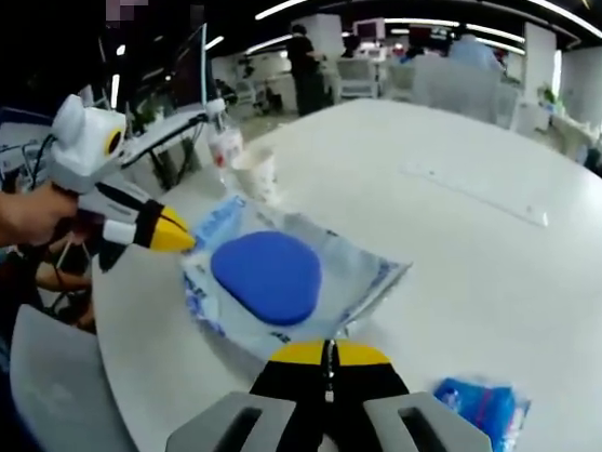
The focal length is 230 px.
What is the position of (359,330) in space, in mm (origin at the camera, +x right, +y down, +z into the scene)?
(52, 95, 189)

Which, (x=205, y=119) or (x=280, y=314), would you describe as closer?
(x=280, y=314)

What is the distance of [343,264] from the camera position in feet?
0.549

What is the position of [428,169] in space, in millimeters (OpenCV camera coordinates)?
(235, -110, 371)

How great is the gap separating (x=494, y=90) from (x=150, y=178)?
223.9cm

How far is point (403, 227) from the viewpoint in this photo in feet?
0.899

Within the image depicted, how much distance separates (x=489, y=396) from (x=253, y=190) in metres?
0.363

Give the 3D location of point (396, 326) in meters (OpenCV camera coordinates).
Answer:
(0.086, 0.092, 0.184)

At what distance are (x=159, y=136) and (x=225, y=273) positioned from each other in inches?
18.57

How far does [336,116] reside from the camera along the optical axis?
27.92 inches

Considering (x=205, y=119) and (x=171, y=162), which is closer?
(x=205, y=119)

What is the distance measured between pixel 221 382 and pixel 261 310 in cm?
10.5

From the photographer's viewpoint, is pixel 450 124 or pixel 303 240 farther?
pixel 450 124

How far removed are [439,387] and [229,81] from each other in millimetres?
5839

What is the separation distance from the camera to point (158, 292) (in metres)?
0.271

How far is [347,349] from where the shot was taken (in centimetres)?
9.0

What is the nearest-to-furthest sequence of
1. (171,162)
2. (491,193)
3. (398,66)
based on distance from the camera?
(491,193) < (171,162) < (398,66)

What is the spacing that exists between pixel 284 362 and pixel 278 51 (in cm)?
558.1

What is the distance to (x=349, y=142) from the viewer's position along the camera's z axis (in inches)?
20.08

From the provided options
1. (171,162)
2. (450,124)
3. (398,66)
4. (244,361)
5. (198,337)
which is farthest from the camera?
(398,66)

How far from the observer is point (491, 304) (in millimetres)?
166

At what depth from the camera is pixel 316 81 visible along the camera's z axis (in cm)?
298.7

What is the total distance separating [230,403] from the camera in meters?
0.054
